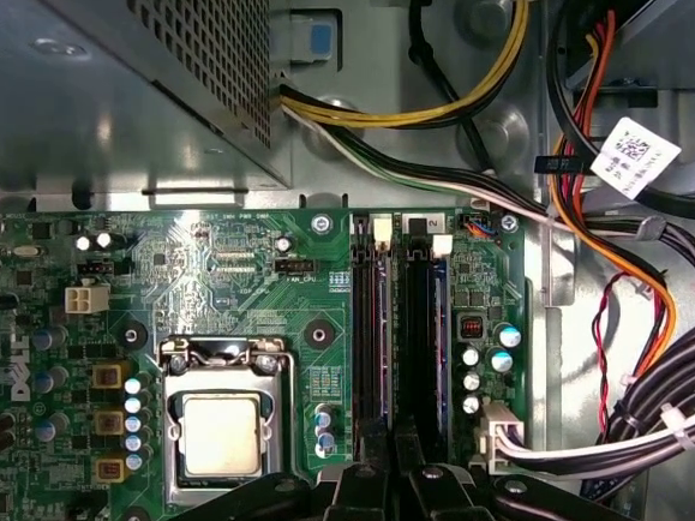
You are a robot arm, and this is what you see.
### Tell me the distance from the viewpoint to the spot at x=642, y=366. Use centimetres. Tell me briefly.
Looks like 17.6 cm.

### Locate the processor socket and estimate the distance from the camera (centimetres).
x=221, y=429, 18.3 cm

